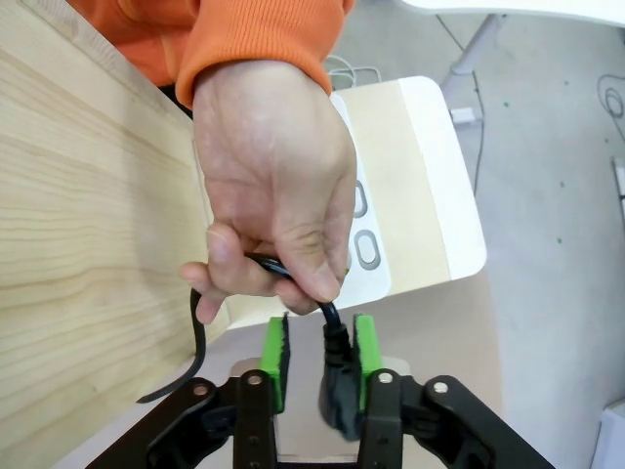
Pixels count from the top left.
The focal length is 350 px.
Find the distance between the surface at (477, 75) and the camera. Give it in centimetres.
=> 132.2 centimetres.
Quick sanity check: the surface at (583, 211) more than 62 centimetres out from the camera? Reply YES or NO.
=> YES.
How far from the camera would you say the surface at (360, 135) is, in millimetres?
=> 322 millimetres.
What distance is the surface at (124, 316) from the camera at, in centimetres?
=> 15.4 centimetres.
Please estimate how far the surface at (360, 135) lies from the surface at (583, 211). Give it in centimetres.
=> 150.3 centimetres.
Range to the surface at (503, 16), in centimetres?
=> 55.2 centimetres.
